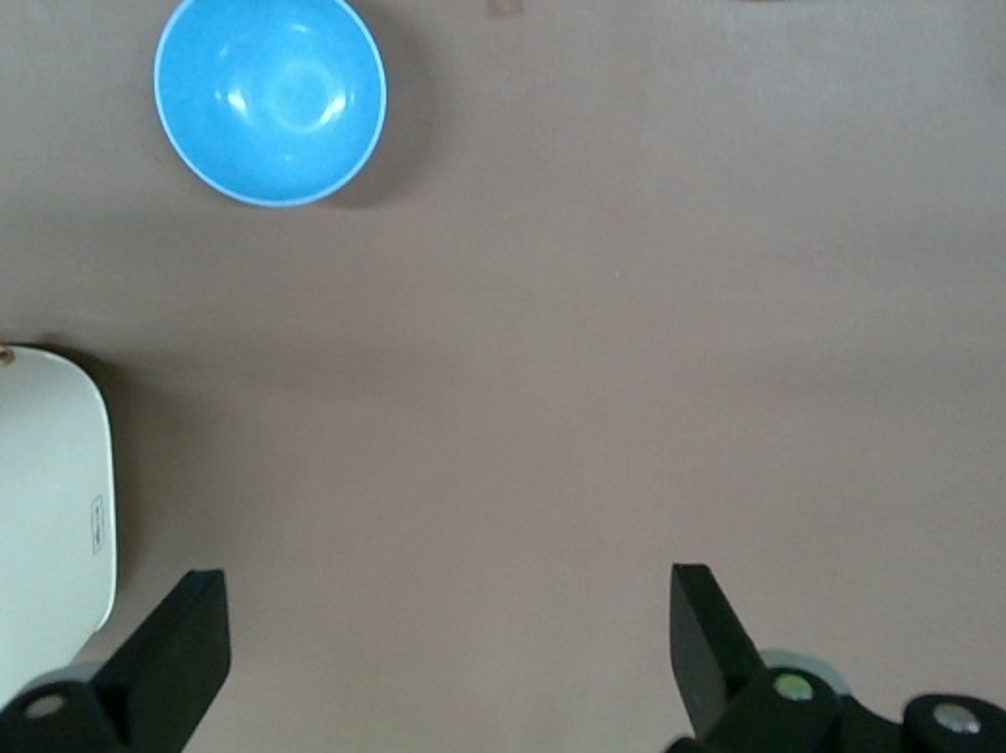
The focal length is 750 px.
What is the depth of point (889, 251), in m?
0.525
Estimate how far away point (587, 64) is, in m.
0.489
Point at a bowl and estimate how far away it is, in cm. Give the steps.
Location: (269, 66)
Opposite edges: (155, 86), (385, 86)
Span in pixels = 385 − 155 = 230 px
True span ≈ 13.4 cm
Distance = focal length × true span / span in pixels = 750 × 13.4 / 230 = 43.7 cm
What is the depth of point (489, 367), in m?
0.538
